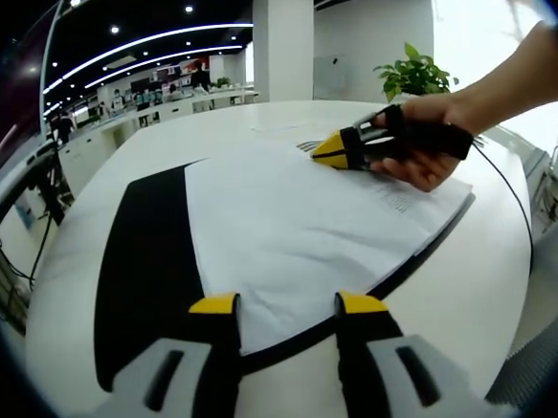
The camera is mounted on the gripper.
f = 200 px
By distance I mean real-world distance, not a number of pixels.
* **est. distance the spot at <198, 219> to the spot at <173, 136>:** 44.9 cm
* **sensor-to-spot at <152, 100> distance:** 404.2 cm
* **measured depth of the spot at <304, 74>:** 252.2 cm
